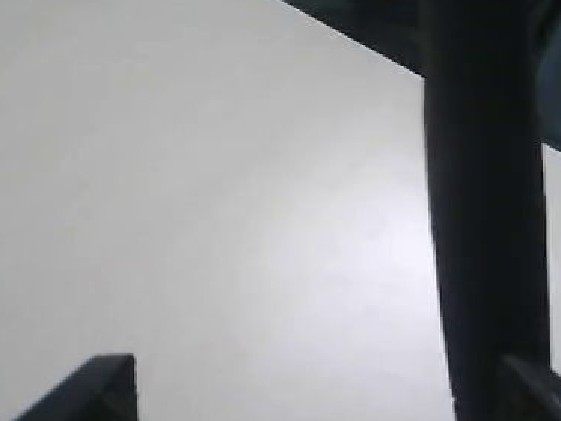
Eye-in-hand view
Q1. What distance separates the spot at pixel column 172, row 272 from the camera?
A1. around 46.0 cm

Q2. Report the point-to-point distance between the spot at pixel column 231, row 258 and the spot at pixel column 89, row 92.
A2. around 18.0 cm

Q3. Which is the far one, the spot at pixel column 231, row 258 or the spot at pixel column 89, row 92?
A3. the spot at pixel column 89, row 92

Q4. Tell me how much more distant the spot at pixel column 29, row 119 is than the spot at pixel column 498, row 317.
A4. around 40.9 cm

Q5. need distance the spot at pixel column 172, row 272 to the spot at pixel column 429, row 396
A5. around 17.3 cm

